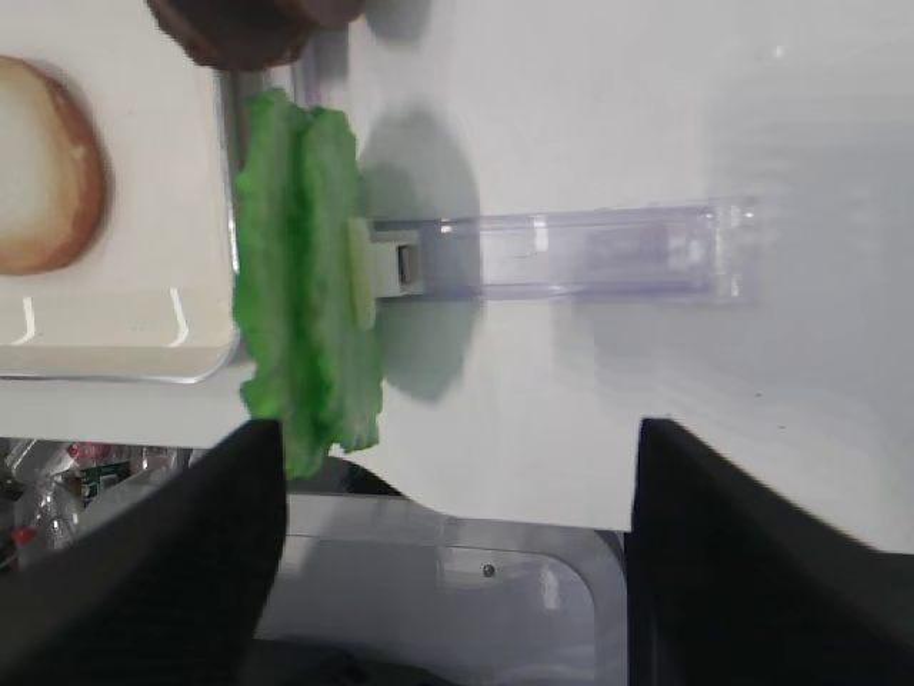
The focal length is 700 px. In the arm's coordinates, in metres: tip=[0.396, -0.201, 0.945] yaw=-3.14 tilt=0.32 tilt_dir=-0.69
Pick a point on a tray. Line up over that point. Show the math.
Tray: at (137, 310)
Where the gripper would land: (558, 315)
Gap right in the image ≈ -0.192 m
Gap up in the image ≈ -0.007 m
Image right, in the arm's axes = (cos(yaw), sin(yaw)) = (cos(-3.14), sin(-3.14)) = (-1.000, -0.002)
Image up, in the arm's axes = (-sin(yaw), cos(yaw)) = (0.002, -1.000)
Move = gap right × image right + gap up × image up = -0.192 × (-1.000, -0.002) + (-0.007) × (0.002, -1.000) = (0.192, 0.007) m
Target = tip + move = (0.396, -0.201) + (0.192, 0.007) = (0.588, -0.194) m
Length of the move = √(0.192² + 0.007²) = 0.192 m
Lined up already (within 0.02 m)? 0.192 ≥ 0.02, so no
